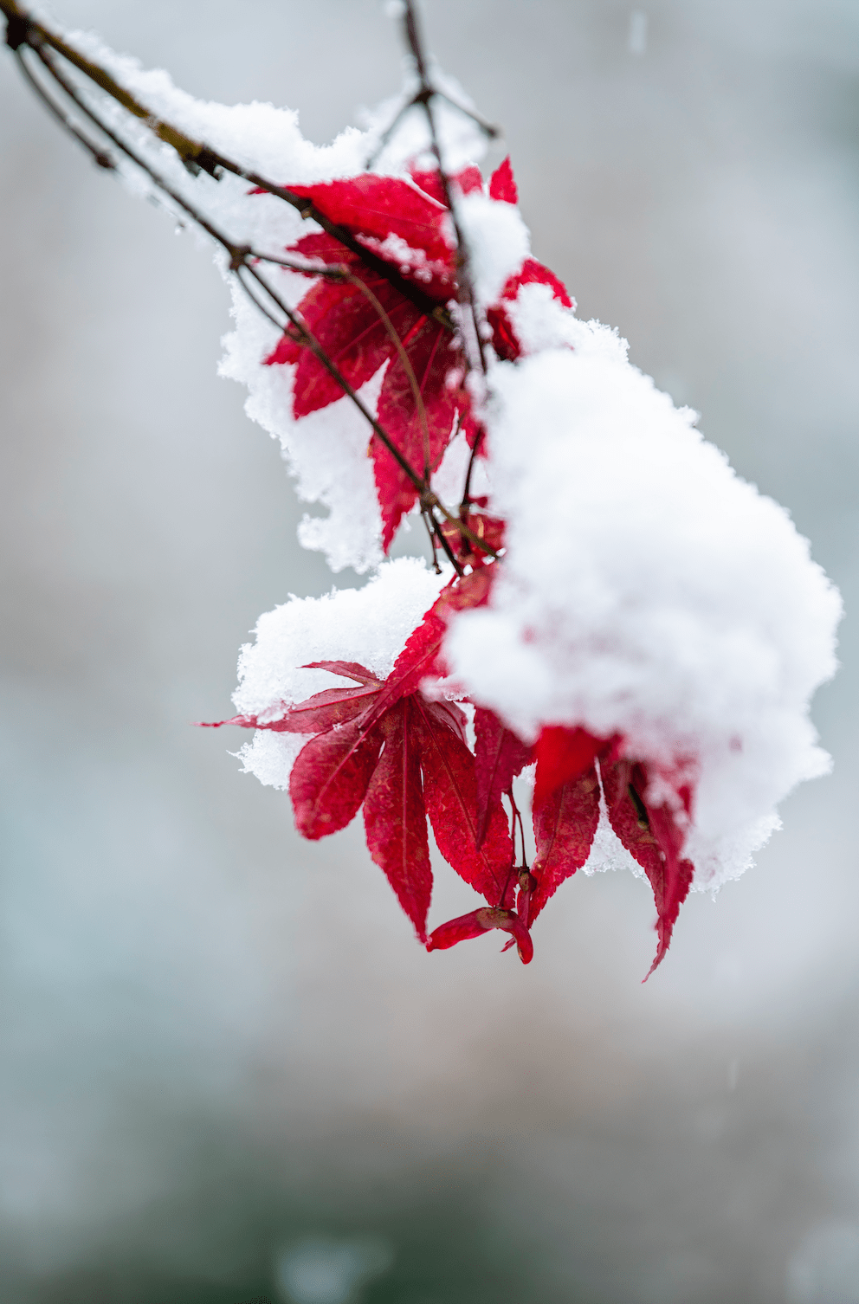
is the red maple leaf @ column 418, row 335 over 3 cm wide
yes

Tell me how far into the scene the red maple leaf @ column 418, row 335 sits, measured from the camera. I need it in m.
roughly 0.150 m

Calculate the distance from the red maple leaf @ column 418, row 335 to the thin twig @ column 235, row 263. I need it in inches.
roughly 1.3 in

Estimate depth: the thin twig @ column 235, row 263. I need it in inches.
roughly 5.2 in

